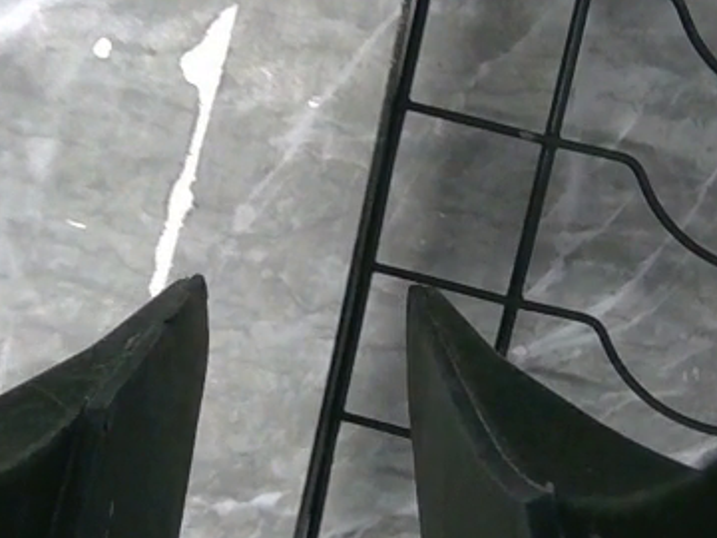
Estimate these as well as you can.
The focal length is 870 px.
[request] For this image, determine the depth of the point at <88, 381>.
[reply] Approximately 3.8 inches.
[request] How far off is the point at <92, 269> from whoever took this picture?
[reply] Approximately 8.7 inches.
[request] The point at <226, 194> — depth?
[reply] Approximately 8.4 inches.
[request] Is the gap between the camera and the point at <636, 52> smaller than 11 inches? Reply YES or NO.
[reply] YES.
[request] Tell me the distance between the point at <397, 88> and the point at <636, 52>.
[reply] Approximately 2.2 inches.
